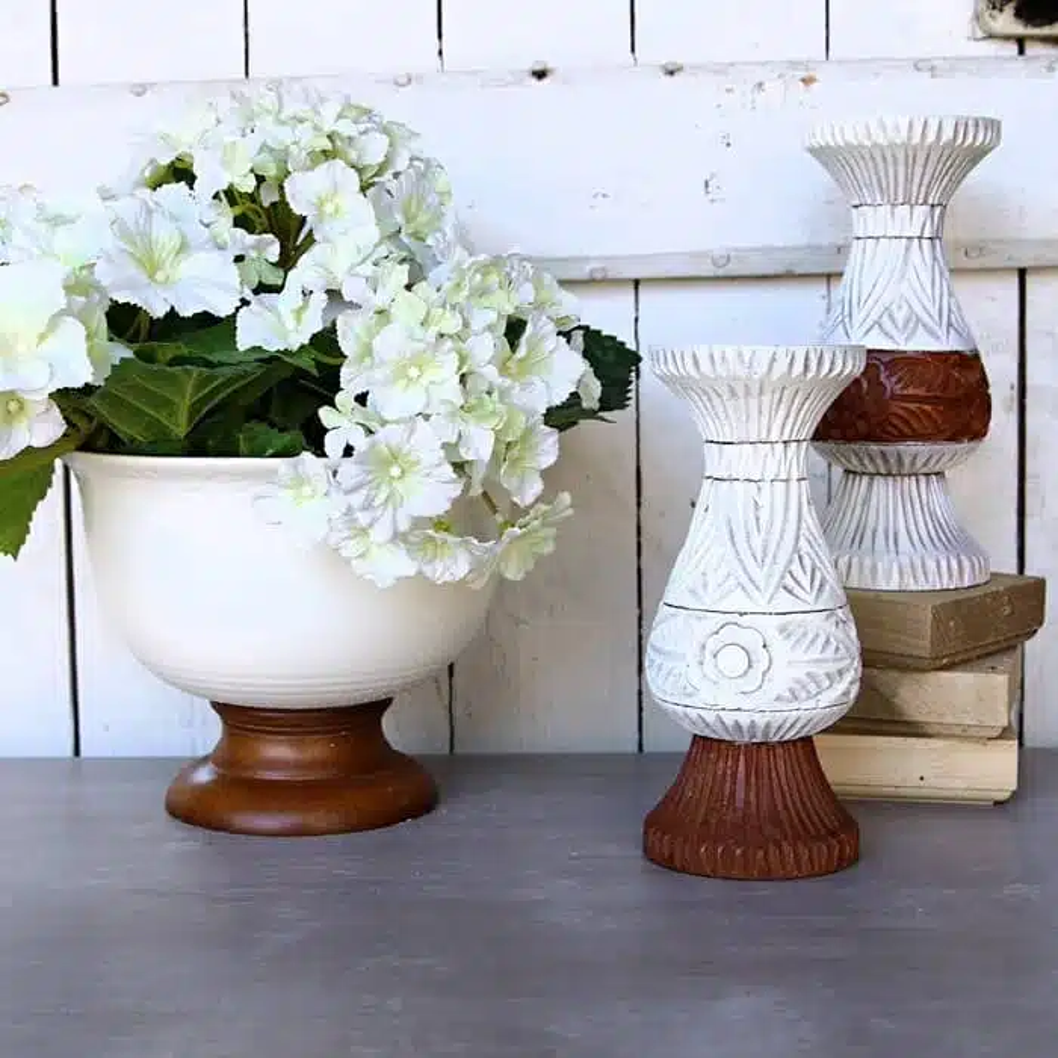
What's your best estimate of how long the brown wood foot of bowl at (301, 776) is?
[1] 0.08 meters
[2] 0.13 meters
Answer: 2
In the real world, how long is the white distressed candlestick at (753, 623)?
[1] 0.51 meters
[2] 0.06 meters
[3] 0.12 meters
[4] 0.25 meters
Answer: 4
Teleop here, how wide is the white distressed candlestick at (753, 623) so I can set the jaws?
[1] 0.05 meters
[2] 0.03 meters
[3] 0.09 meters
Answer: 3
